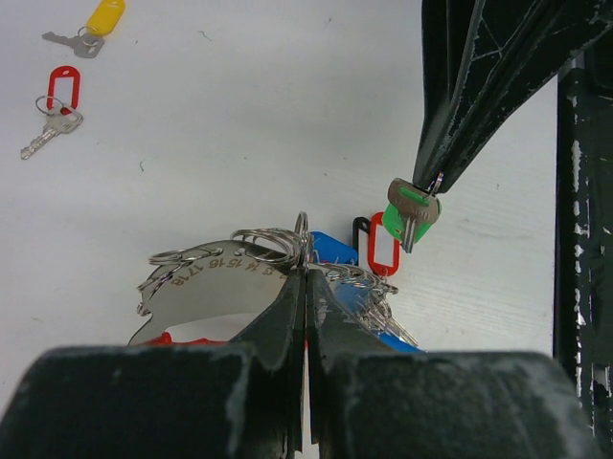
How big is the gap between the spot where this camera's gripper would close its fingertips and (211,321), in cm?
11.4

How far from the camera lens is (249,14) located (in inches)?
13.12

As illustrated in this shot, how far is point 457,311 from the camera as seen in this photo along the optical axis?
0.24m

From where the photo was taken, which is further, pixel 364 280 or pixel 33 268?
pixel 33 268

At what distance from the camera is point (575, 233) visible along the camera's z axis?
0.27 metres

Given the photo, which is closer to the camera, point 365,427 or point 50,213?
point 365,427

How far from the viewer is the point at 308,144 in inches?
11.28

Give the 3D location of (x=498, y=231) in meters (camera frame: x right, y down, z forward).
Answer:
(0.133, 0.002, 0.266)

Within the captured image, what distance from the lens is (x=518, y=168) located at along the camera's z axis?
285 millimetres

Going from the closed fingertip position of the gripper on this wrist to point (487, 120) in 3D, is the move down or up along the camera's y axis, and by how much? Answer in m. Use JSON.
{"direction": "up", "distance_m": 0.054}

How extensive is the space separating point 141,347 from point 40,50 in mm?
386

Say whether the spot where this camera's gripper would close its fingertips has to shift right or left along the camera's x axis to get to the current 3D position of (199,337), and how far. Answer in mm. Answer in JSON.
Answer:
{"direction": "left", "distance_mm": 68}

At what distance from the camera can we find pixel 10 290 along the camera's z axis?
0.24 meters

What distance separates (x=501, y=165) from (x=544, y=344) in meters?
0.13

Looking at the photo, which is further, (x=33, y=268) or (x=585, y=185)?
(x=585, y=185)

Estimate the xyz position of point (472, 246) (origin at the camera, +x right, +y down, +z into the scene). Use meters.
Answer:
(0.113, 0.012, 0.262)

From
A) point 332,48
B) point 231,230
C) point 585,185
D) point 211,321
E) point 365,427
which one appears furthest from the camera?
point 332,48

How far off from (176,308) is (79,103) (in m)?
0.24

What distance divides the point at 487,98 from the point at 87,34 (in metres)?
0.34

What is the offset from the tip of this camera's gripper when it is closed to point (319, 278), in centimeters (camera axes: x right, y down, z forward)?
(0.5, -0.2, -2.1)

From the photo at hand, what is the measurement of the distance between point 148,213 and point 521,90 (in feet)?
0.77

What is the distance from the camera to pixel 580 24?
95 mm

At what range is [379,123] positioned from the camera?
296 millimetres

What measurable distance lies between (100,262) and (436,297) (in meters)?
0.23

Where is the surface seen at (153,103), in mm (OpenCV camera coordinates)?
(-127, -100, 296)

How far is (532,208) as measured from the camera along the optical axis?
0.27 metres

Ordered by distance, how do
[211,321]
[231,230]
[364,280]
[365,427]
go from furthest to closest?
1. [231,230]
2. [211,321]
3. [364,280]
4. [365,427]
